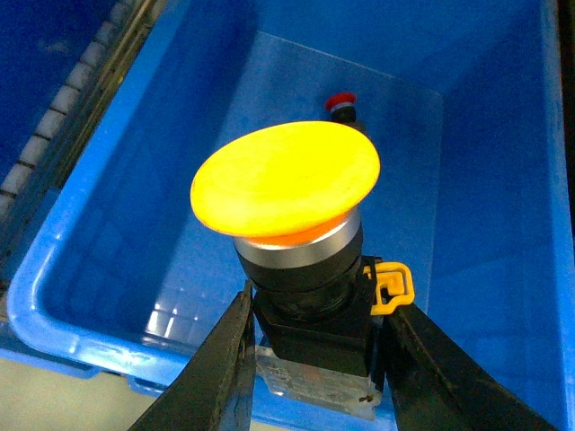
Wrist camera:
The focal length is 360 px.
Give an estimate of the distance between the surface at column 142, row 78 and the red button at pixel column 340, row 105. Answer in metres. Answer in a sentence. The real-world distance between the surface at column 142, row 78 and the red button at pixel column 340, row 105 is approximately 0.263 meters.
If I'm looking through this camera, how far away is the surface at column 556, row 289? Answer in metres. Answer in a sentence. From where the picture was taken, the surface at column 556, row 289 is about 0.236 meters away.
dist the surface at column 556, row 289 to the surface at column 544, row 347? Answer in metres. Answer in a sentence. As the crow flies, the surface at column 556, row 289 to the surface at column 544, row 347 is 0.039 meters.
